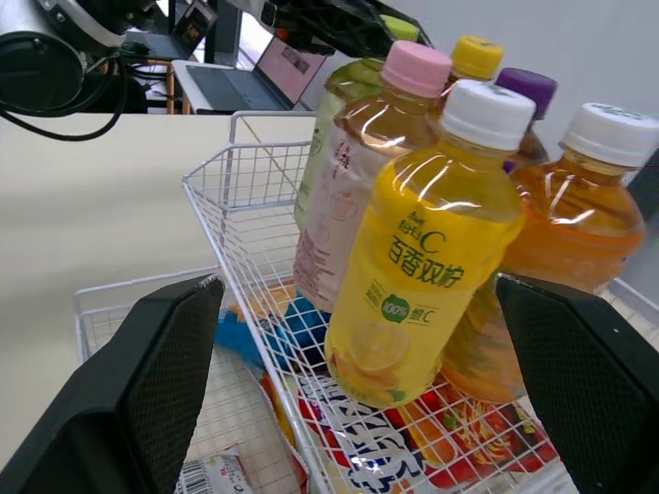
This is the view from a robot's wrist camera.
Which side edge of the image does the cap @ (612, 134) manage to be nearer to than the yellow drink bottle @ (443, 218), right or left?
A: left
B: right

B: right

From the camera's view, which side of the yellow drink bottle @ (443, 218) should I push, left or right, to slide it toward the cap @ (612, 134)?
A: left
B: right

A: left

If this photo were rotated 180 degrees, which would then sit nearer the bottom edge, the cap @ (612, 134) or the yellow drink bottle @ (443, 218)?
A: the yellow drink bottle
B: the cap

B: the cap

